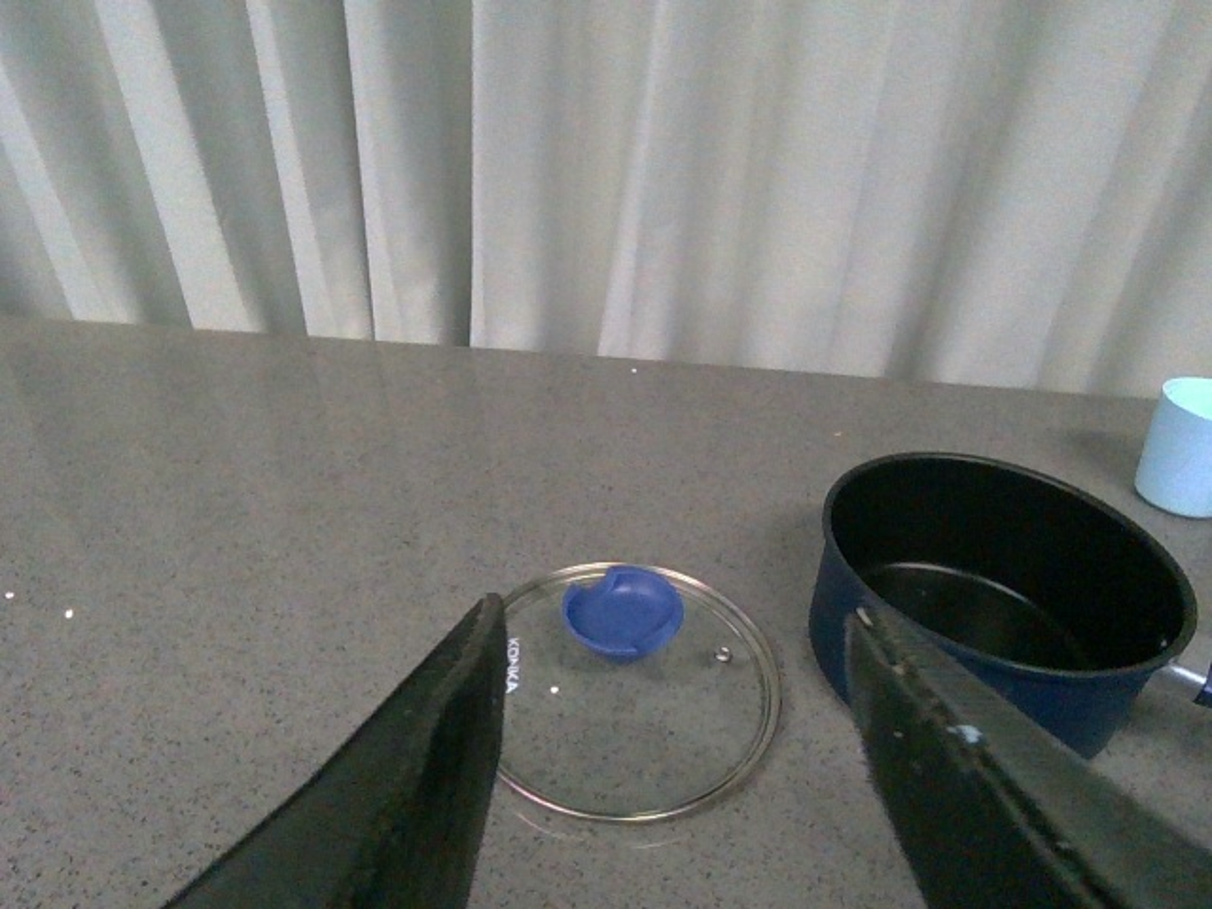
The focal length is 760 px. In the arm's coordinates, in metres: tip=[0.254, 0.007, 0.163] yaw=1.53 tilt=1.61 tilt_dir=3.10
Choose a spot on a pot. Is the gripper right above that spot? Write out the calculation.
Pot: at (1025, 576)
Spot straight below the gripper: below the picture
Error right in the picture ≈ 0.250 m
Error up in the picture ≈ 0.285 m
Picture right, in the arm's axes = (cos(yaw), sin(yaw)) = (cos(1.53), sin(1.53)) = (0.041, 0.999)
Picture up, in the arm's axes = (-sin(yaw), cos(yaw)) = (-0.999, 0.041)
Move = error right × picture right + error up × picture up = 0.250 × (0.041, 0.999) + 0.285 × (-0.999, 0.041) = (-0.274, 0.261) m
New position = tip + move = (0.254, 0.007) + (-0.274, 0.261) = (-0.020, 0.268) m
Distance to move = √((-0.274)² + 0.261²) = 0.378 m
Lined up (within 0.02 m)? 0.378 ≥ 0.02, so no
